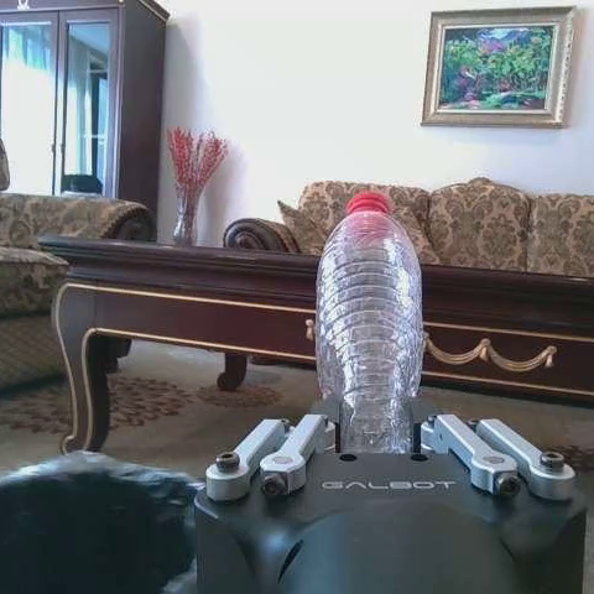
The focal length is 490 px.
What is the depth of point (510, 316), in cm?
85.0
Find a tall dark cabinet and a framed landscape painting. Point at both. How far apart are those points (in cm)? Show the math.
Tall dark cabinet: pixel (76, 100), depth ≈ 311.6 cm
Framed landscape painting: pixel (499, 68), depth ≈ 277.8 cm
Gap across the image ≈ 263.1 cm
Depth gap = 311.6 - 277.8 = 33.8 cm
Straight-line distance = √(gap across the image² + depth gap²) = √(263.1² + 33.8²) = 265.3 cm
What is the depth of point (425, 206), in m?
2.669
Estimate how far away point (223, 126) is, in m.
3.232
